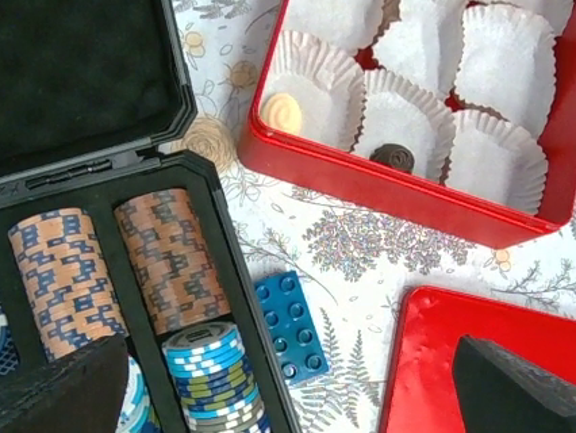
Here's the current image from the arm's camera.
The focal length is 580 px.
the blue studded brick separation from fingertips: 194 mm
